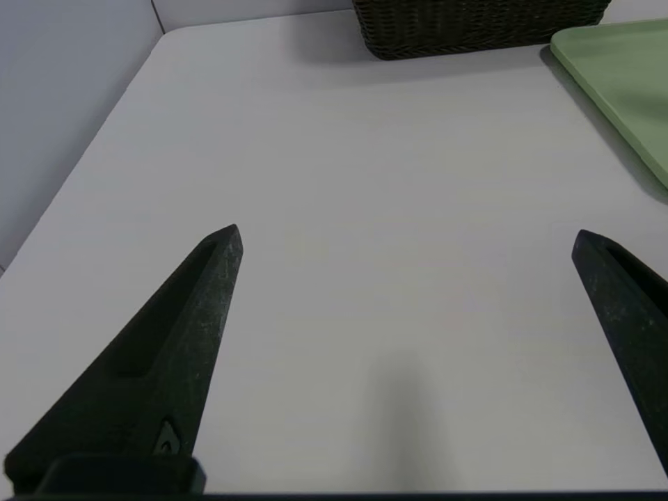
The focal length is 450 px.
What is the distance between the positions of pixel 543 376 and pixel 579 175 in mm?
160

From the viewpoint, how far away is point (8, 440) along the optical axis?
223 millimetres

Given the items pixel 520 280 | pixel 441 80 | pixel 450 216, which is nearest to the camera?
pixel 520 280

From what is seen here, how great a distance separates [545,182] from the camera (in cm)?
29.2

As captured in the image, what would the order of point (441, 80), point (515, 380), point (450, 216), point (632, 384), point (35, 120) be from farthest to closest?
point (441, 80), point (35, 120), point (450, 216), point (515, 380), point (632, 384)

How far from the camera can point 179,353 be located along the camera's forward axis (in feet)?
0.274

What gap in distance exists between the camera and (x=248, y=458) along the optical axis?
0.198 meters

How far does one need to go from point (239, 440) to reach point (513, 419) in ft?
0.402

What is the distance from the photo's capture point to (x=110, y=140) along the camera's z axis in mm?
411

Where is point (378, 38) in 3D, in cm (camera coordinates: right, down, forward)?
(4.4, -20.7, 43.6)

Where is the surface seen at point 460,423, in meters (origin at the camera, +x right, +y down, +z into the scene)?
(0.056, 0.076, 0.193)

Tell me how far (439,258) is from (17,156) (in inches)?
12.36

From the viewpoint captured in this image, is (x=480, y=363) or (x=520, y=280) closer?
(x=480, y=363)

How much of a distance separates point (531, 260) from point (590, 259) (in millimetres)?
147

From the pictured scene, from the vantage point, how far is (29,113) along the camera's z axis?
36.1cm

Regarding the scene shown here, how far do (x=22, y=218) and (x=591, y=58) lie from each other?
0.493 m

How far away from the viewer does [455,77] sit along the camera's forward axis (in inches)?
16.10

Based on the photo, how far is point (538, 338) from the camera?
0.214 meters

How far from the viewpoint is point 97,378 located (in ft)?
0.248

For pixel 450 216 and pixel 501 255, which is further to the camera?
pixel 450 216

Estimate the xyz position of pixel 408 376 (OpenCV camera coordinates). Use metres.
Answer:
(0.036, 0.060, 0.212)

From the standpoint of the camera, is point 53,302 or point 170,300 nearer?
point 170,300

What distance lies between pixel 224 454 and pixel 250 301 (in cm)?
8.4
